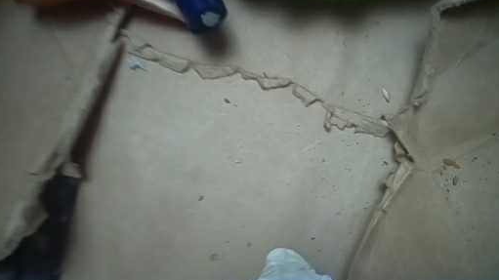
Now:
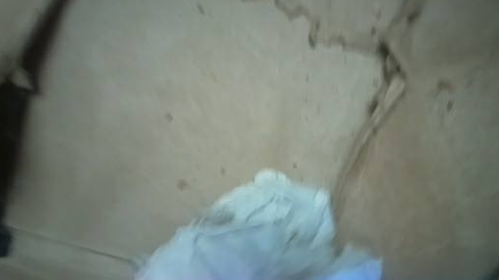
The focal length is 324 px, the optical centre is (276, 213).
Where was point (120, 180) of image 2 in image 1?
[159, 254]
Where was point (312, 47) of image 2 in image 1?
[328, 131]
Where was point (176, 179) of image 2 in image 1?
[208, 253]
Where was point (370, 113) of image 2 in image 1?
[381, 192]
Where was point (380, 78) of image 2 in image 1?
[389, 160]
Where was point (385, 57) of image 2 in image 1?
[393, 142]
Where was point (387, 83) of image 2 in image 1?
[395, 165]
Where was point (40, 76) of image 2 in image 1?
[87, 165]
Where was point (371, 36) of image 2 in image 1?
[381, 120]
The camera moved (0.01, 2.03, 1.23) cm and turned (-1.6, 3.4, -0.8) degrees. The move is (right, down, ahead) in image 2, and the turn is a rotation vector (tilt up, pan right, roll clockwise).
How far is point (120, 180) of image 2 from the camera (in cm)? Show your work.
Same point in image 1: (159, 254)
Lens distortion: small
Without the rotation = (159, 254) rotated by (1.6, -3.4, 0.8) degrees = (137, 244)
Shift in y = 244 − 180 = 64 px
Pixels from centre = 244 − 213 = 31 px
Depth = (focal length × move down − pixels from centre × move ahead) / shift = (324 × 2.03 − 31 × 1.23) / 64 = (657.72 − 38.13) / 64 = 619.59 / 64 = 9.7 cm
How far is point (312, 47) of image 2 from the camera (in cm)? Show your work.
Same point in image 1: (328, 131)
Lens distortion: small
Without the rotation = (328, 131) rotated by (1.6, -3.4, 0.8) degrees = (310, 123)
Shift in y = 123 − 47 = 76 px
Pixels from centre = 123 − 213 = -90 px
Depth = (focal length × move down − pixels from centre × move ahead) / shift = (324 × 2.03 − (-90) × 1.23) / 76 = (657.72 − (-110.7)) / 76 = 768.42 / 76 = 10.1 cm
